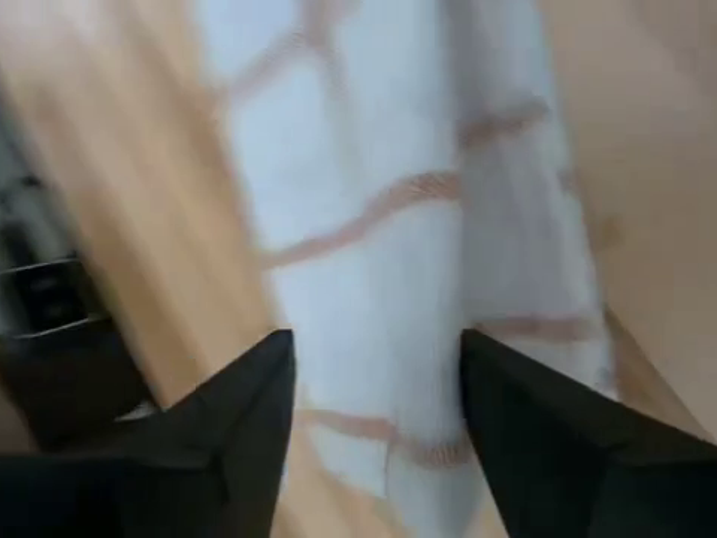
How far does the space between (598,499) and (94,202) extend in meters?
0.298

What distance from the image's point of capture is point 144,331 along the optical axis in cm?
27.7

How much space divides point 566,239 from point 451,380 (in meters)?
0.051

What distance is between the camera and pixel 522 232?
129 millimetres

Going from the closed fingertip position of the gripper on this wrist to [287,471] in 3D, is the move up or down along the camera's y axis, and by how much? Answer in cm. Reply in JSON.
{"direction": "down", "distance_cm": 7.9}

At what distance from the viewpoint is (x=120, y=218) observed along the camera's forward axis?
26.8 cm

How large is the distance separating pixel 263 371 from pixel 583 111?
0.361 ft

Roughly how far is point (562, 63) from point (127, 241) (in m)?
0.234

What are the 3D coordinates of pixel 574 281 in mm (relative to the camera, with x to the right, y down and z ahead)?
(56, 3, 128)

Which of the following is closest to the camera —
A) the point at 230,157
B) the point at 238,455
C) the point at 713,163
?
the point at 238,455

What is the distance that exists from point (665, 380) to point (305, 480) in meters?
0.157

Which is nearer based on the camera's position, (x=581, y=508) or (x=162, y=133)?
(x=581, y=508)

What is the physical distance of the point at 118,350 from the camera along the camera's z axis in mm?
291

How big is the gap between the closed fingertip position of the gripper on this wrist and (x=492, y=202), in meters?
0.051

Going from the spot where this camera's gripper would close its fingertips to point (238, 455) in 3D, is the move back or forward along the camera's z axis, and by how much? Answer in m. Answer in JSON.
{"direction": "back", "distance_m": 0.048}

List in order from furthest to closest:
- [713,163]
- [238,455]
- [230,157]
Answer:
1. [230,157]
2. [713,163]
3. [238,455]

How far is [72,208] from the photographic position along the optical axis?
29.9cm

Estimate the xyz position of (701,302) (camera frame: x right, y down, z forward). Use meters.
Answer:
(0.087, 0.009, 0.126)

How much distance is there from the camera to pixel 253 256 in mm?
213

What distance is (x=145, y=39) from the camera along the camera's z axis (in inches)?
8.94

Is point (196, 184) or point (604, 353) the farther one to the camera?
point (196, 184)

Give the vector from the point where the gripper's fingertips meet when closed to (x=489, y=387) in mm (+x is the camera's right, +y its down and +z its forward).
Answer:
(18, 3, -21)

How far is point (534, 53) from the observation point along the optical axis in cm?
12.8

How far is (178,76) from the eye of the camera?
219 millimetres

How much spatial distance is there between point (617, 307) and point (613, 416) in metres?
0.080

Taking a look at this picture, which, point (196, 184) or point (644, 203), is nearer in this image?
point (644, 203)

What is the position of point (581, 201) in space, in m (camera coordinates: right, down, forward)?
(0.060, -0.018, 0.133)
